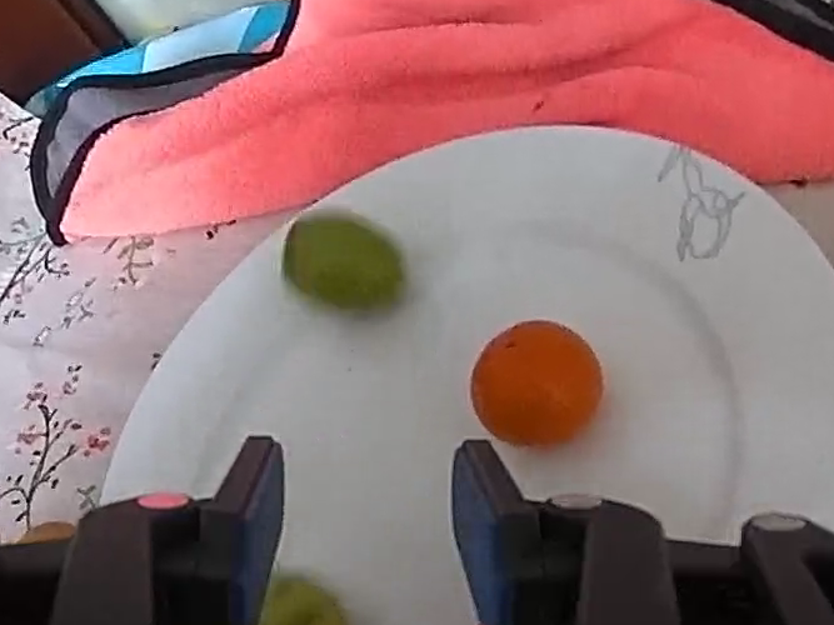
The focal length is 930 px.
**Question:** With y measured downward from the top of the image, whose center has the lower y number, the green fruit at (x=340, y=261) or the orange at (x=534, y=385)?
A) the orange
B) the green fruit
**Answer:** B)

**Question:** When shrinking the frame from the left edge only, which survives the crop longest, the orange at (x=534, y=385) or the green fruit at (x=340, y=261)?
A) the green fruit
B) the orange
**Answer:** B)

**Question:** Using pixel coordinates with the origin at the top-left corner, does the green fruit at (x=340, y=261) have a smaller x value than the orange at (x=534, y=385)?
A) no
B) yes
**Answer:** B)

